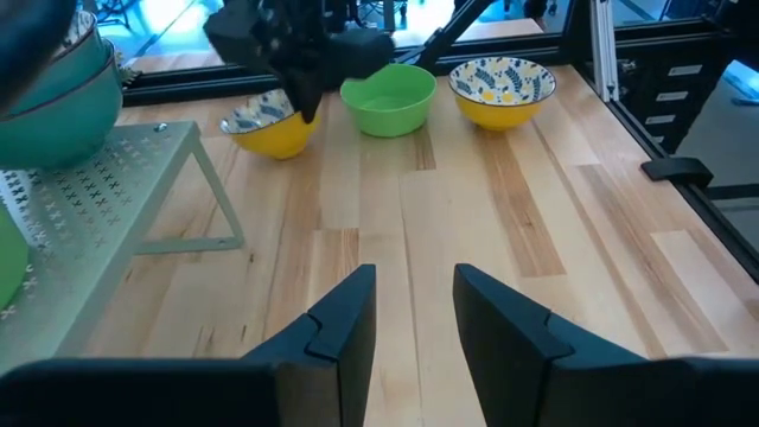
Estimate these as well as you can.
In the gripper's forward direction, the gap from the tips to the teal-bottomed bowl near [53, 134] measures 13 cm.
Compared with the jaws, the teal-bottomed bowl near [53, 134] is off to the left.
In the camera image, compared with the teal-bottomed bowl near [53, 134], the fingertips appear lower.
